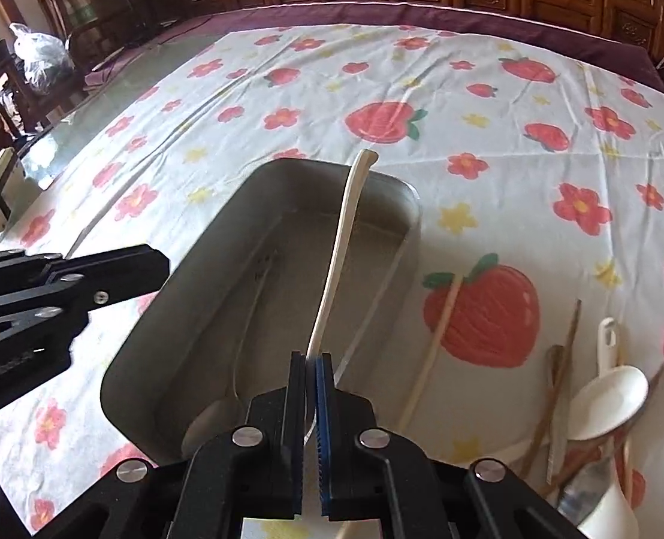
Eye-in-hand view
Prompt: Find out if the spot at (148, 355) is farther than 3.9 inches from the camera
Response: Yes

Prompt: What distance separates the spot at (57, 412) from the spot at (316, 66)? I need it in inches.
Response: Approximately 19.9 inches

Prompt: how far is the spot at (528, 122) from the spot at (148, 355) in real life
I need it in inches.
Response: Approximately 15.8 inches

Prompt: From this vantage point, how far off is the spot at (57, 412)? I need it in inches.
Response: Approximately 8.7 inches

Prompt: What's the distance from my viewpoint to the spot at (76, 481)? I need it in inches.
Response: Approximately 7.3 inches

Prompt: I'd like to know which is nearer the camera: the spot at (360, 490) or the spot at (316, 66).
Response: The spot at (360, 490)

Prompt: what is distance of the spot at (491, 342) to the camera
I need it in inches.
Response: Approximately 8.2 inches

